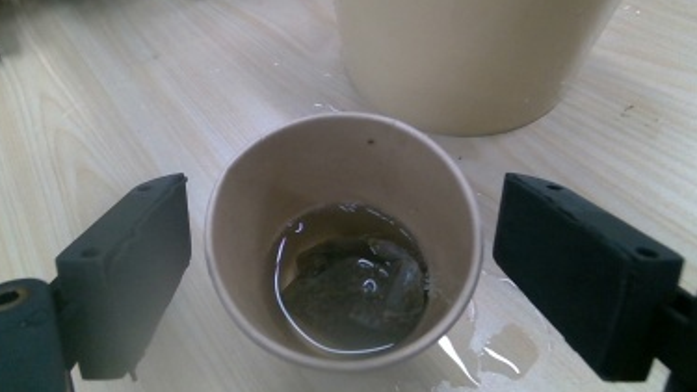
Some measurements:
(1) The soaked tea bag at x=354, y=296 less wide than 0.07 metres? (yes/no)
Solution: yes
